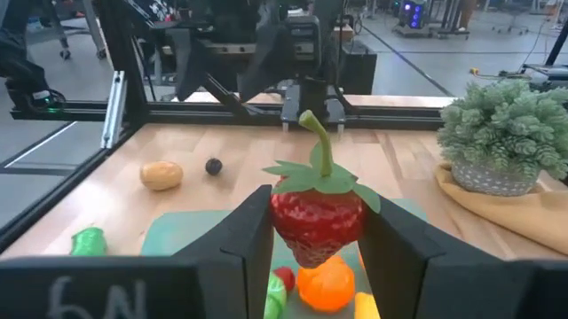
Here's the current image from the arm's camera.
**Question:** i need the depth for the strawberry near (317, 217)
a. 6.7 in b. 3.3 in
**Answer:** b

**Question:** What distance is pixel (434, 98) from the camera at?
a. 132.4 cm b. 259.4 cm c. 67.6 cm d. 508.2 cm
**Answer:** c

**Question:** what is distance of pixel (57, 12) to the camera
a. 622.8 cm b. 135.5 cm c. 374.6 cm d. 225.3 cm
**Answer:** c

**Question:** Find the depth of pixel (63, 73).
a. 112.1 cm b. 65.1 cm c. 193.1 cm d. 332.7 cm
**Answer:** d

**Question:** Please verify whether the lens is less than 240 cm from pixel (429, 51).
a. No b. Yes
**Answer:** a

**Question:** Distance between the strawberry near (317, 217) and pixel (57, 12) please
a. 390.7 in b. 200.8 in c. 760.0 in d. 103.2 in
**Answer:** b

